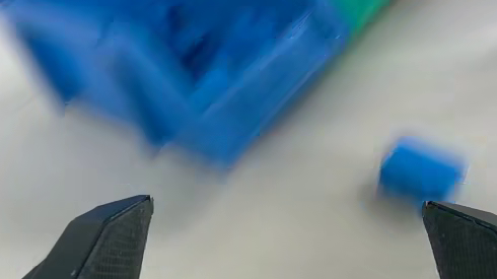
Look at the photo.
How broad is the blue block at column 418, row 173? Measure in m. Return JSON. Answer: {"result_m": 0.031}
Tell me how far into the scene the blue block at column 418, row 173 sits, measured from the camera. Measure in m. Return JSON. Answer: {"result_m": 0.171}
